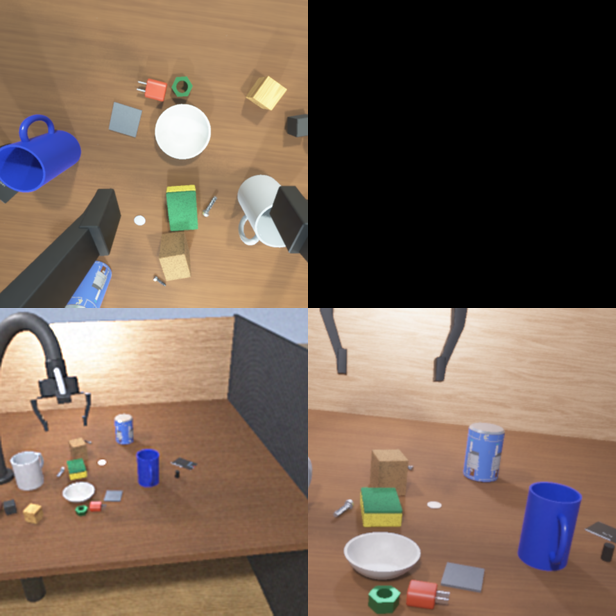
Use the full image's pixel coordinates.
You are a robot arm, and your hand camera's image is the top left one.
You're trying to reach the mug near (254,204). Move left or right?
right
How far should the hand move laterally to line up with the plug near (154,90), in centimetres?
5.0 to the left
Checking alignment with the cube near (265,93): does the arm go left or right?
right
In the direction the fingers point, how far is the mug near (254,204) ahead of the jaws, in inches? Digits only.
5.7
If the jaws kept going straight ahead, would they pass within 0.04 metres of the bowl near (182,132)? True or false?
False.
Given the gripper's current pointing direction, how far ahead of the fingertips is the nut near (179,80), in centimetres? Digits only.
25.7
